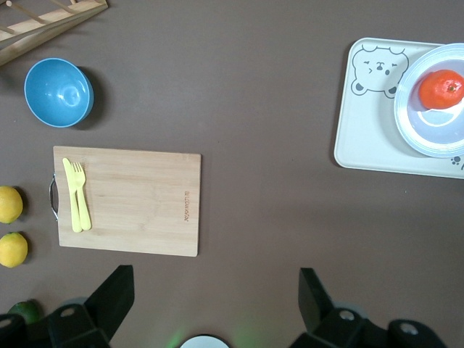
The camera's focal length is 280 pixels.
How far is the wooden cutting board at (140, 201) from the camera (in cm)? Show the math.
Physical span ~ 32.4 cm
Opposite edges: (58, 197), (198, 205)
Span in pixels = sqrt((198 - 58)**2 + (205 - 197)**2) = 140 px
Distance from the camera = focal length * physical span / span in pixels = 280 * 32.4 / 140 = 64.8 cm
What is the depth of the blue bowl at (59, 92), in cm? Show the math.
Physical span ~ 13.3 cm
Opposite edges: (35, 115), (80, 70)
Span in pixels = sqrt((80 - 35)**2 + (115 - 70)**2) = 64 px
Distance from the camera = focal length * physical span / span in pixels = 280 * 13.3 / 64 = 58.2 cm
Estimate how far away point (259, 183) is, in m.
0.63
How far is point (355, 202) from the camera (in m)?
0.63
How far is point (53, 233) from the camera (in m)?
0.67
